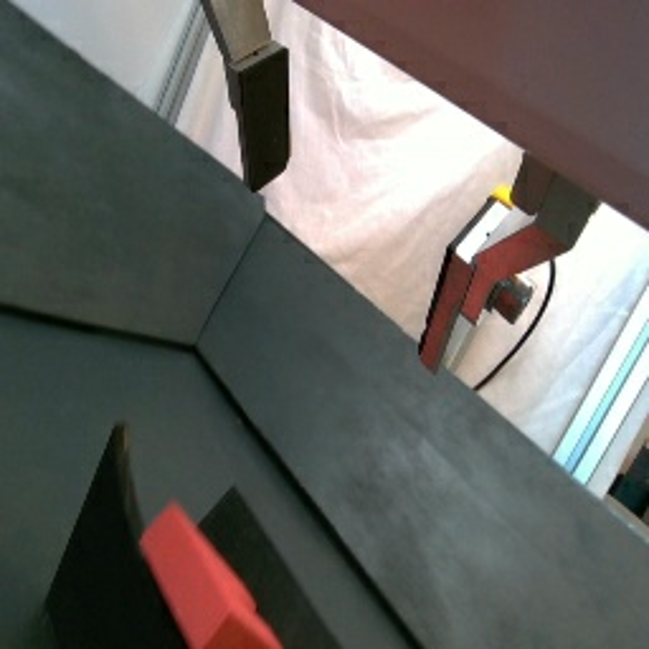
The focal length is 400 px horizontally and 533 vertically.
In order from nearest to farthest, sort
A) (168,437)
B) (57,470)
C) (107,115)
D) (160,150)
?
(57,470)
(168,437)
(107,115)
(160,150)

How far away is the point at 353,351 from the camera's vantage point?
0.469 metres

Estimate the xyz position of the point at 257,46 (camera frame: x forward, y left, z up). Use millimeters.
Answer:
(131, 20, 70)

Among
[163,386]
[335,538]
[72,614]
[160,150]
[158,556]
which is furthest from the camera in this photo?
[160,150]

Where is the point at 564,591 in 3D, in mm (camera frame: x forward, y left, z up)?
(327, -206, -165)

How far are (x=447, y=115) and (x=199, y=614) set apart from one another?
60.2cm

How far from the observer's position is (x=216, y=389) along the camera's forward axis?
0.449m

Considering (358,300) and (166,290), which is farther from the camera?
(358,300)

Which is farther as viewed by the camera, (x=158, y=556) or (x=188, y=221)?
(x=188, y=221)

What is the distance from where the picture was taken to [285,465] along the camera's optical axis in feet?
1.279

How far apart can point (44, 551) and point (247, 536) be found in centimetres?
10.6

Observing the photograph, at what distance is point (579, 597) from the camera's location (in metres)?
0.325

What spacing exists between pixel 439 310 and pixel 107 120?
41.5 centimetres

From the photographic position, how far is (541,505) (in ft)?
1.203

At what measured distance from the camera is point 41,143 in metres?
0.350

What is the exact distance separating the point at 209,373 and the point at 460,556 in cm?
29.8

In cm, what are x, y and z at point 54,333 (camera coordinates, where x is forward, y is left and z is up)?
(33.9, 22.6, -0.4)

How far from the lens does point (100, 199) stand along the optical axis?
39.1 centimetres

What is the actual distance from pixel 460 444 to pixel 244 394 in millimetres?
229

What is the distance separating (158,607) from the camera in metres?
0.144

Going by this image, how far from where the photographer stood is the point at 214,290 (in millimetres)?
510

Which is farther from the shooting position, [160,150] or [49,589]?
[160,150]

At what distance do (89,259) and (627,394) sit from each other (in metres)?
0.558
